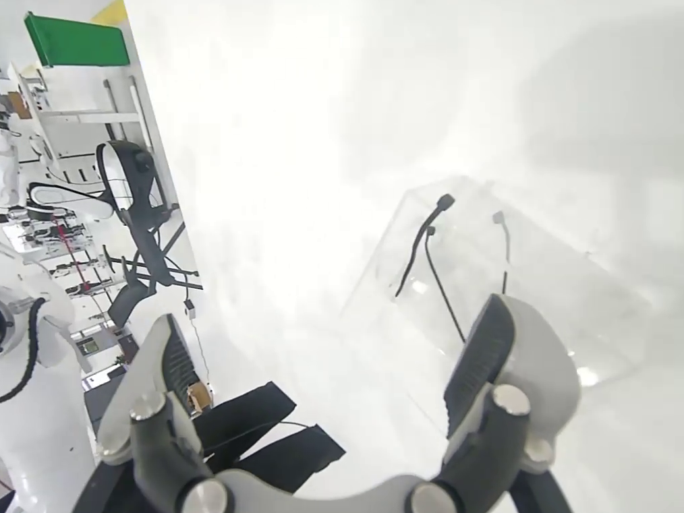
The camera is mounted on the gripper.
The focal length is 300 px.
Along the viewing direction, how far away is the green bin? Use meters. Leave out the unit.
1.75
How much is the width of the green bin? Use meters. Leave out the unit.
0.24
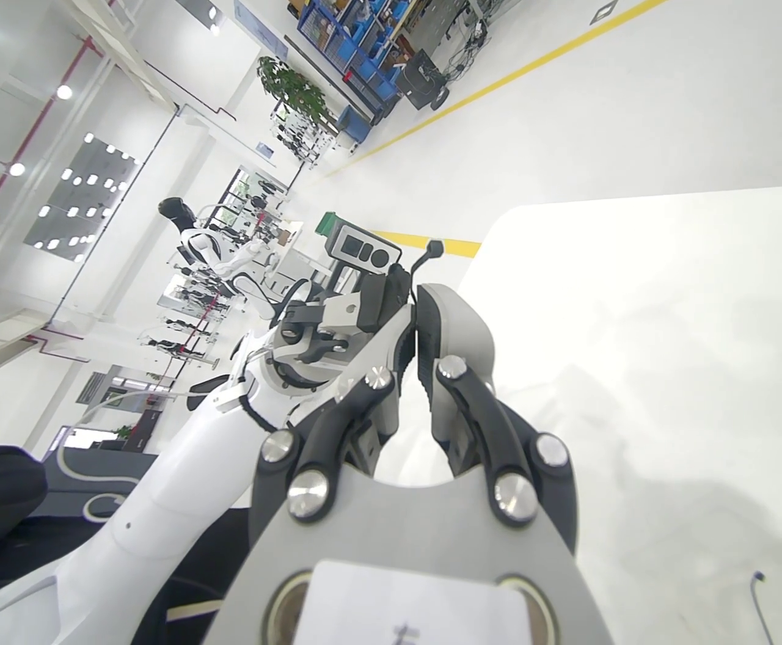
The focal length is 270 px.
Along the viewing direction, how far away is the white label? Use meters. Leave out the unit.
0.04
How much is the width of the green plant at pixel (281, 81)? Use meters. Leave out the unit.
0.52
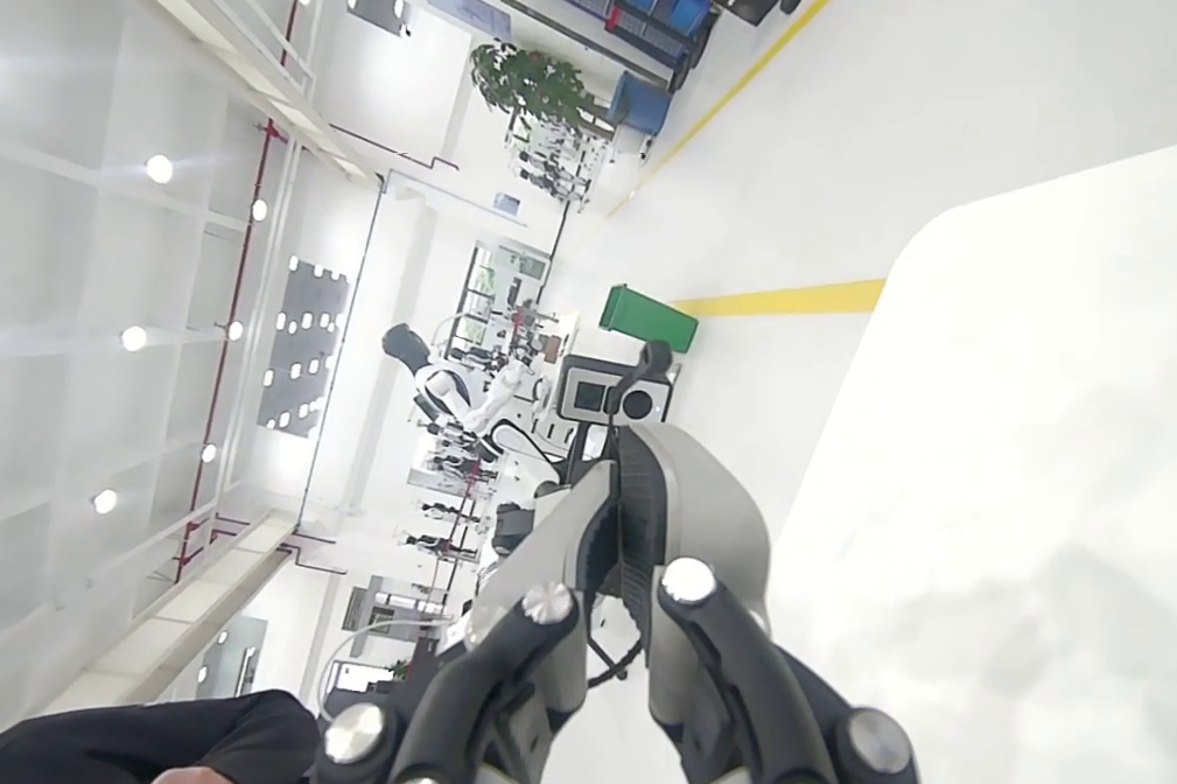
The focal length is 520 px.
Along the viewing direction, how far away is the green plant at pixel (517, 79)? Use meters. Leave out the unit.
5.00
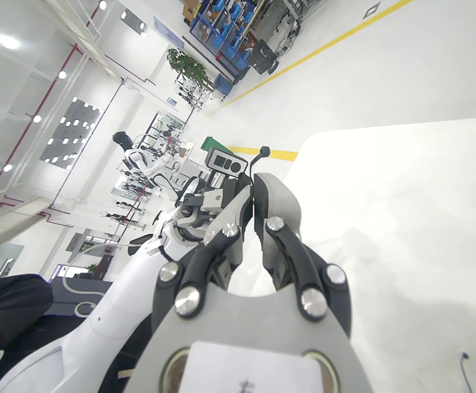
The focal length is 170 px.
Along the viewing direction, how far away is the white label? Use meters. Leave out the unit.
0.04
